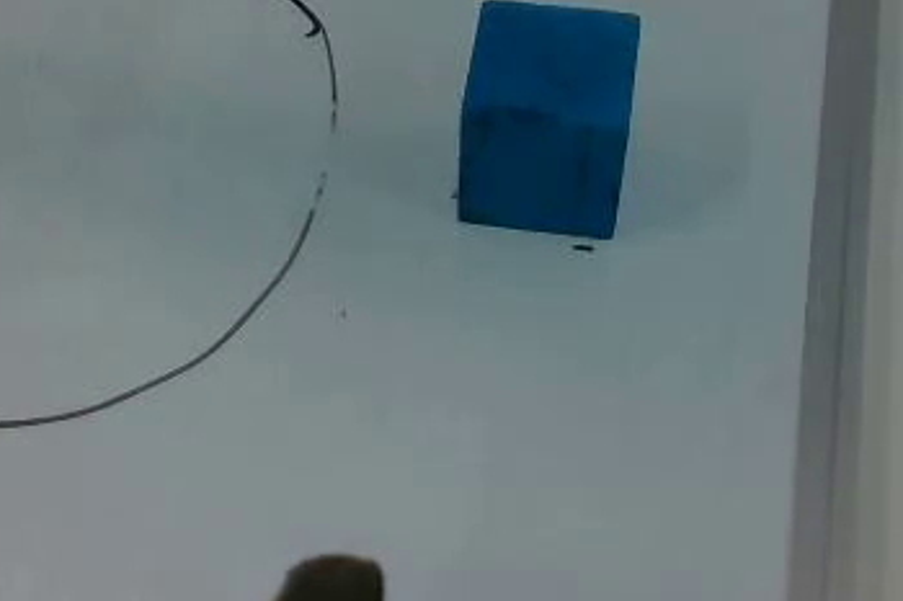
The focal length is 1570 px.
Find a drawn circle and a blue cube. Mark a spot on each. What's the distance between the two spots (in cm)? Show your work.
Drawn circle: pixel (55, 174), depth ≈ 50.3 cm
Blue cube: pixel (553, 68), depth ≈ 45.8 cm
Gap in the image plane ≈ 15.9 cm
Depth gap = 50.3 − 45.8 = 4.5 cm
Total distance = √(gap in the image plane² + depth gap²) = √(15.9² + 4.5²) = 16.5 cm
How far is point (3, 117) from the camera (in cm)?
52.1
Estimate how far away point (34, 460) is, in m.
0.434
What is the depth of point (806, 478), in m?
0.428
